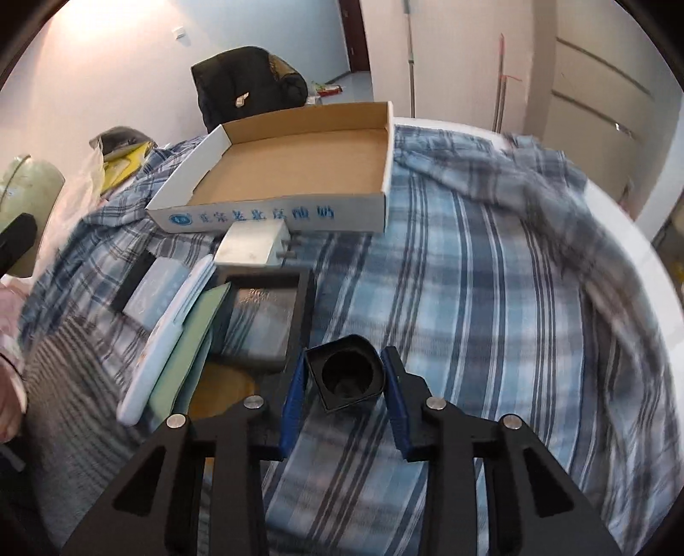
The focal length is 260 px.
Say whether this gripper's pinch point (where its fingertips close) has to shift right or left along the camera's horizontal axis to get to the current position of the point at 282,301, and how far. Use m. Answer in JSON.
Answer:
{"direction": "left", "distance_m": 0.041}

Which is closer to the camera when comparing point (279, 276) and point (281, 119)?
point (279, 276)

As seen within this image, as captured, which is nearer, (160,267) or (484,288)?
(484,288)

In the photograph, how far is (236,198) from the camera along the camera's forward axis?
0.25 m

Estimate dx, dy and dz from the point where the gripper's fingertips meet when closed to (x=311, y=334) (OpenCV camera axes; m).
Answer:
(-0.019, -0.006, 0.031)

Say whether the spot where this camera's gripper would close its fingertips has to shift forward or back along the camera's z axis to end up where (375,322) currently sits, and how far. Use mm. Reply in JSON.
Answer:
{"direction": "forward", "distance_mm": 29}

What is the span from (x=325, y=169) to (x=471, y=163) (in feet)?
0.48

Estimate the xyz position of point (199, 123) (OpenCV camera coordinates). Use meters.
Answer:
(-1.084, -1.239, 1.520)

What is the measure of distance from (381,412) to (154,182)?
1.352ft

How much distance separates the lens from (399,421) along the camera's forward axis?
0.08m

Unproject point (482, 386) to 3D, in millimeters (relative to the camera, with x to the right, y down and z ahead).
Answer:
(80, 57, 125)

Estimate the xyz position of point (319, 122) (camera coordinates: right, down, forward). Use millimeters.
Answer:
(-27, -206, 287)

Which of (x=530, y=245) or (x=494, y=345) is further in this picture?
(x=530, y=245)

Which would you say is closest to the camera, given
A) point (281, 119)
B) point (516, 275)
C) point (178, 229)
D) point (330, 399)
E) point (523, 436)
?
point (523, 436)

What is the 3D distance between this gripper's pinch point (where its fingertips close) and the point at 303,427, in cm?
4.7

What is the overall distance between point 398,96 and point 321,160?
1445mm

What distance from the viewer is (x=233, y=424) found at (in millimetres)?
66

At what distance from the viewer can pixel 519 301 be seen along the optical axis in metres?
0.15

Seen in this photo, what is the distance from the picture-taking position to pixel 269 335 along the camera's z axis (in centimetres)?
16.4

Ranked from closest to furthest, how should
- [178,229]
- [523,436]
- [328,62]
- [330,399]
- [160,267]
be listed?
[523,436] < [330,399] < [160,267] < [178,229] < [328,62]

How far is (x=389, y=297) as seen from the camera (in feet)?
0.55

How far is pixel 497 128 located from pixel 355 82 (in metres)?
2.74

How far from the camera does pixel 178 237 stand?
22.9 cm

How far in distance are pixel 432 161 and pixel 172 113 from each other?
197.1 centimetres

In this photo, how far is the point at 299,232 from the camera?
0.21 meters

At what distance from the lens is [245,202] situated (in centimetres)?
18.4

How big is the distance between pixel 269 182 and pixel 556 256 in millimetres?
278
